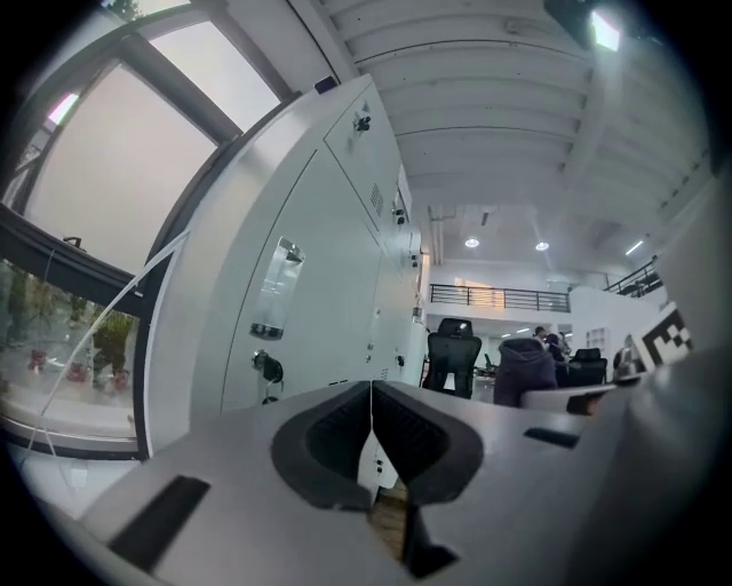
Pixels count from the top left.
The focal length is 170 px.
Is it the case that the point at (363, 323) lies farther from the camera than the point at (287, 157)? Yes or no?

yes

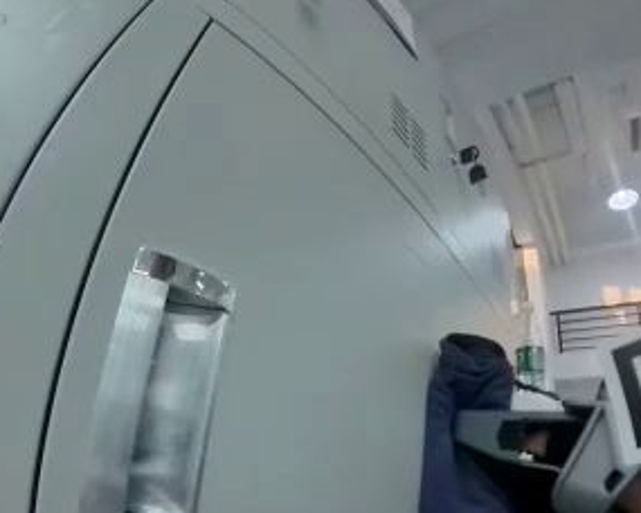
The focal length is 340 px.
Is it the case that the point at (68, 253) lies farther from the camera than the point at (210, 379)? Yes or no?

no

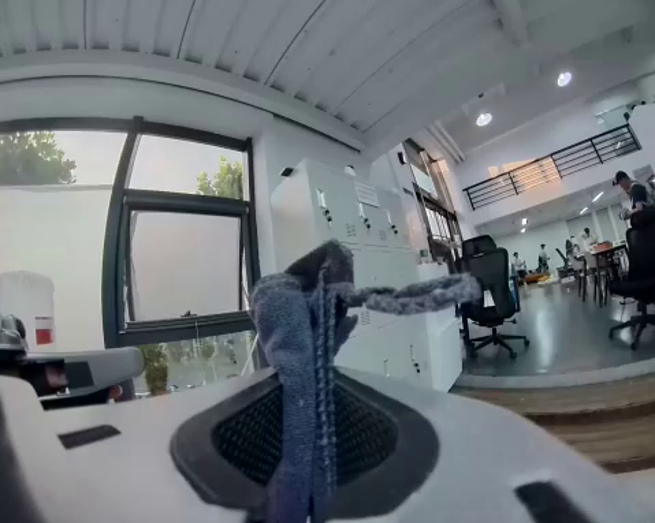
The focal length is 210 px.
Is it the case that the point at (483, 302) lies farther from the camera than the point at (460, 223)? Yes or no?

no

